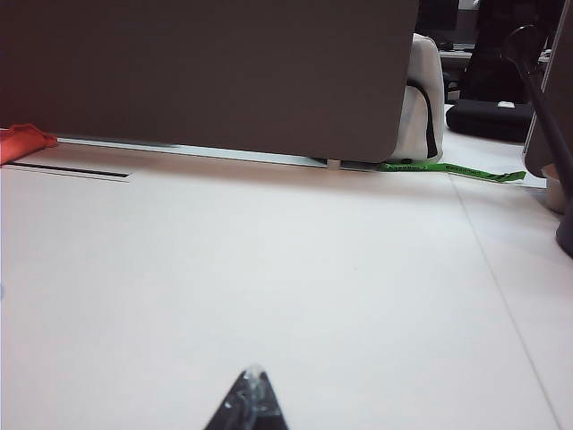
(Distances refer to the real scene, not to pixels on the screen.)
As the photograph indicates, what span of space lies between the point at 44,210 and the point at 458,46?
4.335m

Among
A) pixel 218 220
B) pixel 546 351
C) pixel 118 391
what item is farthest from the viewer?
pixel 218 220

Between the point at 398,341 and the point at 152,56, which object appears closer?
the point at 398,341

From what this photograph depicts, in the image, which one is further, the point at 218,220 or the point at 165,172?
the point at 165,172

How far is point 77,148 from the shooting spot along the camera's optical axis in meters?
0.781

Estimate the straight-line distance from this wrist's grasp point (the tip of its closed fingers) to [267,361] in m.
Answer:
0.232

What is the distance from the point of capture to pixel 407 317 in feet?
1.210

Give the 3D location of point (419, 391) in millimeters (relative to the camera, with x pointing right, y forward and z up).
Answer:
(92, 295, -128)

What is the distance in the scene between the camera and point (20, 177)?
639mm

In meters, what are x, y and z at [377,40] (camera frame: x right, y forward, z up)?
(0.129, 0.616, 0.261)

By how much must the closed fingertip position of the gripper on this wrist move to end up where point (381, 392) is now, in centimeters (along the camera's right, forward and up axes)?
(7.3, 19.7, -9.1)

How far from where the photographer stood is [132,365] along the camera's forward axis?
307 mm

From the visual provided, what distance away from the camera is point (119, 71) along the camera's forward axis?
0.709 metres

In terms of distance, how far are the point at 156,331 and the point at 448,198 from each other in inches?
18.45

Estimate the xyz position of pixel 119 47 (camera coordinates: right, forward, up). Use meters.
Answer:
(-0.290, 0.690, 0.281)

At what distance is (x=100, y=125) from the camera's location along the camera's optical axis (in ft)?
2.505

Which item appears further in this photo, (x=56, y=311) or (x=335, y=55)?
(x=335, y=55)

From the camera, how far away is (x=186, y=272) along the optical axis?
0.421m

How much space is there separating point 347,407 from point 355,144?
0.487m

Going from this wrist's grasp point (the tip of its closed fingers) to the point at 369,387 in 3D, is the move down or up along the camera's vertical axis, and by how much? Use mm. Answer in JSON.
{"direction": "down", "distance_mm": 89}

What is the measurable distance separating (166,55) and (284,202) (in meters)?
0.328

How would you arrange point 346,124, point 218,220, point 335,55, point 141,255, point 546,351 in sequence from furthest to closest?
point 346,124, point 335,55, point 218,220, point 141,255, point 546,351

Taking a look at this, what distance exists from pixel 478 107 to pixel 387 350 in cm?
89.3

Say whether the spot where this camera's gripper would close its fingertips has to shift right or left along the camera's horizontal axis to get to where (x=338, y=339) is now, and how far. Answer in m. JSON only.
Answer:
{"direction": "right", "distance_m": 0.048}

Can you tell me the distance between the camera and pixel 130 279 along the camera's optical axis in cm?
40.6

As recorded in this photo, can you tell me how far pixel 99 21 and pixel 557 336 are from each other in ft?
2.505

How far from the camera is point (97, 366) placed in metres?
0.305
